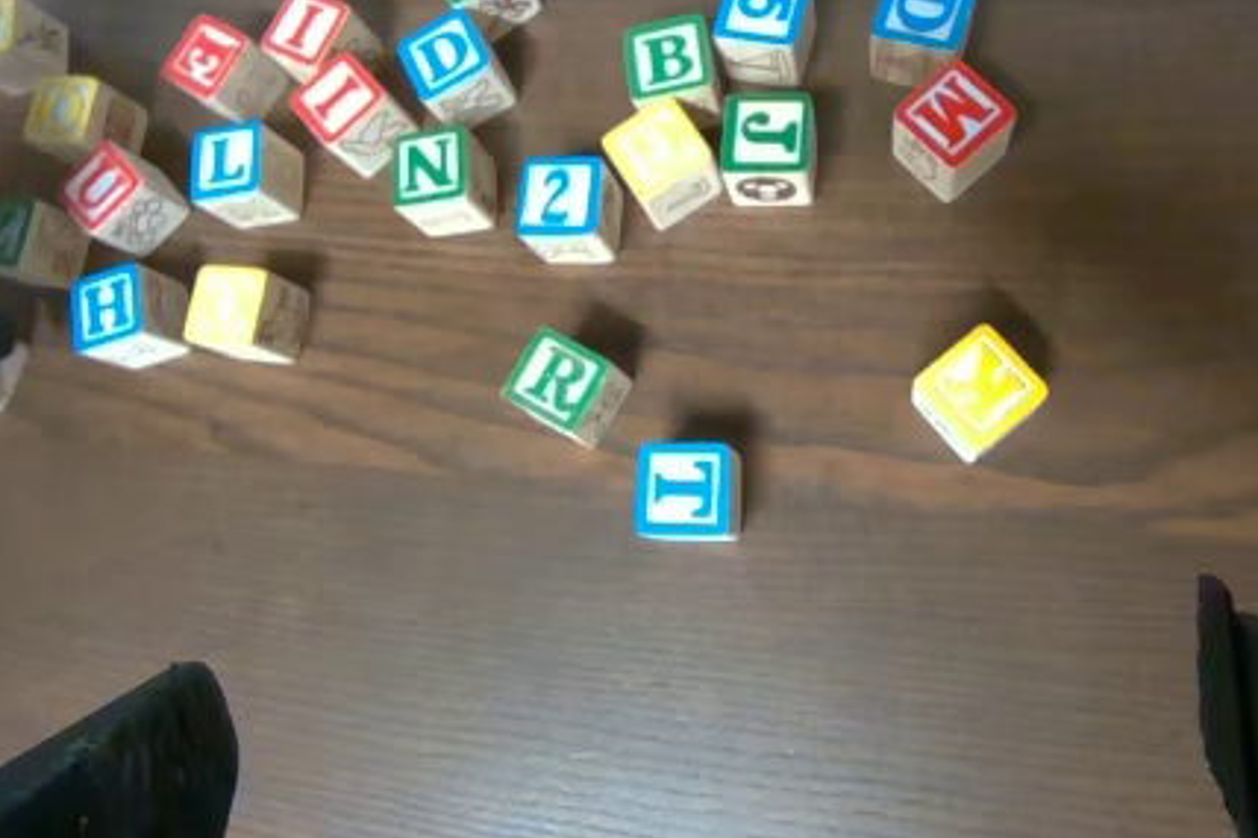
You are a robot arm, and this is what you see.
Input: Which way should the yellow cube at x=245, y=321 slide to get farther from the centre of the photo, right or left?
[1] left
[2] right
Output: 1
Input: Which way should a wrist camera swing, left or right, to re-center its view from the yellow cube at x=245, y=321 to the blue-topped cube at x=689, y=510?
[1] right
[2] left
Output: 1
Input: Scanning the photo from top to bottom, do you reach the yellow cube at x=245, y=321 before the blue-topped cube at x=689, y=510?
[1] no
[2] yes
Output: 2
